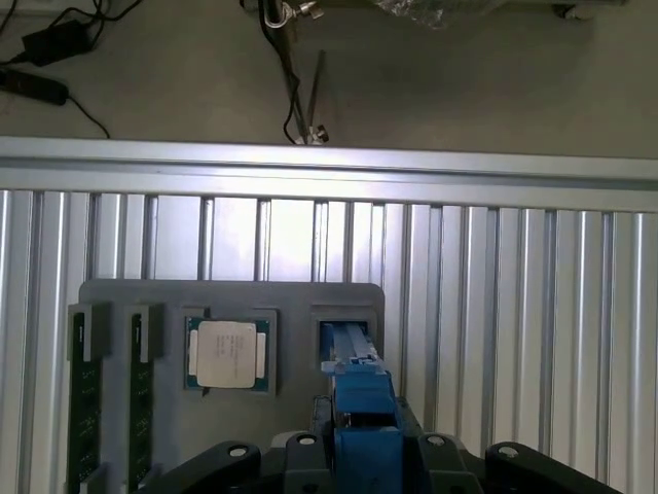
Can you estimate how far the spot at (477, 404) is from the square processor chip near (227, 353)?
approx. 17 cm
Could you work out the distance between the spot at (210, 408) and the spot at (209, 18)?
approx. 121 cm
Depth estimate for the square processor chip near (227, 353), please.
approx. 25 cm
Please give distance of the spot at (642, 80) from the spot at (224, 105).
approx. 120 cm
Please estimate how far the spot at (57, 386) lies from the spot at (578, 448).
approx. 36 cm
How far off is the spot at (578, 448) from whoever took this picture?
approx. 28 cm
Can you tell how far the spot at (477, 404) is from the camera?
approx. 28 cm
